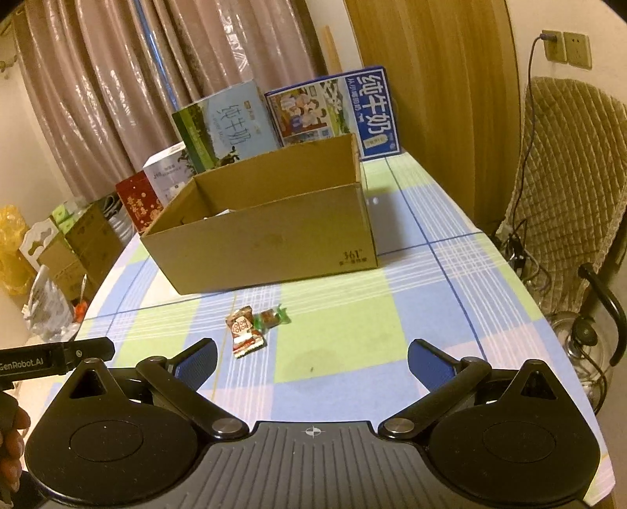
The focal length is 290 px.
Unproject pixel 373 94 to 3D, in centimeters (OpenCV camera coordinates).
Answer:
(13.9, -40.1, 56.8)

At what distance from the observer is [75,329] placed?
89.7cm

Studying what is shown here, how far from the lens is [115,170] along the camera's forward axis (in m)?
1.42

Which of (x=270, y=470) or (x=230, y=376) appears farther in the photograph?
(x=230, y=376)

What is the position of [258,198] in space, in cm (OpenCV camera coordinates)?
(-10.9, -14.5, 57.1)

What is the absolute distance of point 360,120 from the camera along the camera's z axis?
61.3 cm

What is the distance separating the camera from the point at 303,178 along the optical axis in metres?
0.53

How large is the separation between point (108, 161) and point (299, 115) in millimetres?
1479

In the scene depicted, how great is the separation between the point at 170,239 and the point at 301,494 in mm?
413

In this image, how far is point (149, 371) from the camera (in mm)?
76

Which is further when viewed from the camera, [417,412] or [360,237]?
[360,237]

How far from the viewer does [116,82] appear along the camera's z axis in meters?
1.13

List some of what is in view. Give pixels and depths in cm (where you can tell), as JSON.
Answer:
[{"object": "quilted chair", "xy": [568, 188]}, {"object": "wall socket", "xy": [577, 51]}, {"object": "wooden panel", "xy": [431, 78], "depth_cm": 61.9}]

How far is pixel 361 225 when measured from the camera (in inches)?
13.81

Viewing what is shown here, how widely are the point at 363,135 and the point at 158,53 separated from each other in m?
1.30

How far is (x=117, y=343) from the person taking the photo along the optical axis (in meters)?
0.43

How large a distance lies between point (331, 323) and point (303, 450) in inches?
11.86

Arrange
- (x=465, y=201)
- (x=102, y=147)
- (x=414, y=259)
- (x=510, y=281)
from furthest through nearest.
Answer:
(x=102, y=147)
(x=465, y=201)
(x=414, y=259)
(x=510, y=281)
